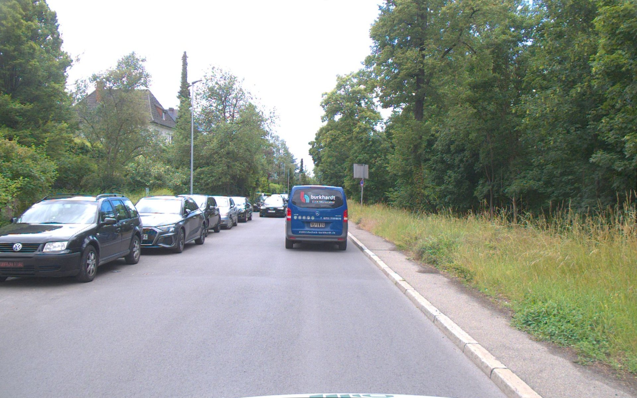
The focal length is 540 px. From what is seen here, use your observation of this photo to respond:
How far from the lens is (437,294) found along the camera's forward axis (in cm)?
837

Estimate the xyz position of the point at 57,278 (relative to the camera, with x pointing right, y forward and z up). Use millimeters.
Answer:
(-4345, 8752, -1289)

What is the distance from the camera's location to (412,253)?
13287 mm

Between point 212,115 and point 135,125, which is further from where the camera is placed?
point 212,115

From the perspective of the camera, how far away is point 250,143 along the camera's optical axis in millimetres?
55846

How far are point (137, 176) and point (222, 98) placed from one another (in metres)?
11.3

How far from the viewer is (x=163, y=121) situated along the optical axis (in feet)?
220

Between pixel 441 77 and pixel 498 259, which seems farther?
pixel 441 77

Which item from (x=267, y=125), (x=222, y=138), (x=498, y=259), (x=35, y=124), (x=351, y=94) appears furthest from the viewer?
(x=351, y=94)

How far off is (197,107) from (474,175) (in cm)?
2903

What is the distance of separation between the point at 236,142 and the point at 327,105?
1258 centimetres

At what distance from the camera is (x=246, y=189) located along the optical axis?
6258 centimetres

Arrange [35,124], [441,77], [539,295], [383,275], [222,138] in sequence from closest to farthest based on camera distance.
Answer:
[539,295], [383,275], [441,77], [35,124], [222,138]

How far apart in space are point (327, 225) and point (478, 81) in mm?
18451

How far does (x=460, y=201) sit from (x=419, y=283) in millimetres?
29795

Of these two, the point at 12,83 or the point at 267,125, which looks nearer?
the point at 12,83

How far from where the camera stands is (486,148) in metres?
30.2

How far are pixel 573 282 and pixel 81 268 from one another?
760 cm

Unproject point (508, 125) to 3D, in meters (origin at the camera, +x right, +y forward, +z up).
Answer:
(10.09, 29.23, 3.66)

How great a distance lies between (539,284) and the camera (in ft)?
23.7

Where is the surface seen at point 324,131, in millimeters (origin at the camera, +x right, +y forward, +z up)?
(145, 60243, 6926)

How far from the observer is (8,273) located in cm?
852

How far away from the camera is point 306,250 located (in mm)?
16018
